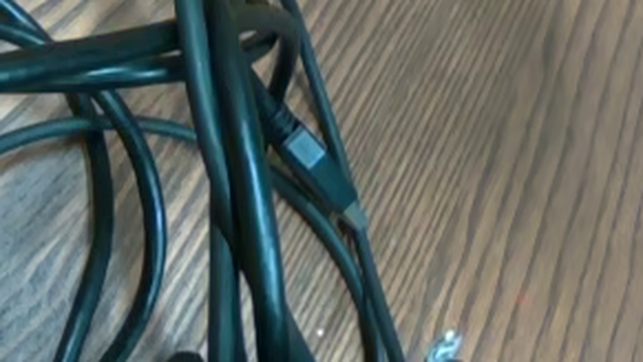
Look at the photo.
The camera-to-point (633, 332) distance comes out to 249 mm.
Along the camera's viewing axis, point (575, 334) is 238 mm out.
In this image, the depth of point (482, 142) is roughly 240 mm.
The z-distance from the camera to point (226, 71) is 90 mm.
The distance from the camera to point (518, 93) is 254 mm.
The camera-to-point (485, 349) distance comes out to 220 mm.
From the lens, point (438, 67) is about 240 mm away.
